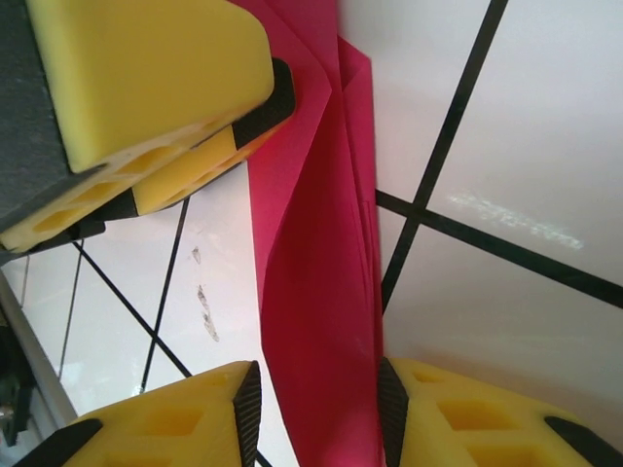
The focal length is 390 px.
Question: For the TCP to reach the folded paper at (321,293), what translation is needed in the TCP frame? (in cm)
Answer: 0.1cm right, 0.9cm up and 2.3cm forward from the fingertips.

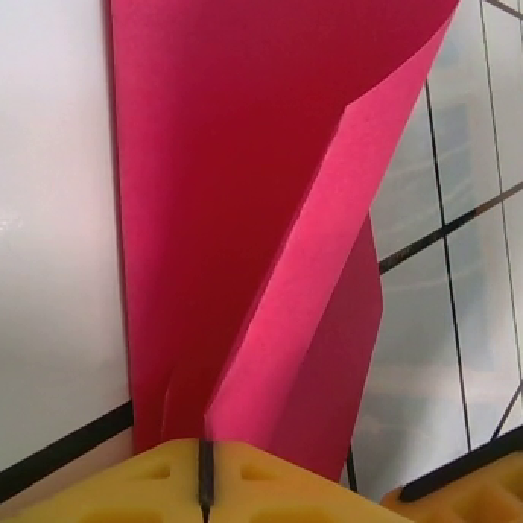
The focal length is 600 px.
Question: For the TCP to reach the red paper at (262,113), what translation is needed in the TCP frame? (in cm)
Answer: 1.0cm right, 4.7cm up and 3.8cm forward from the fingertips.

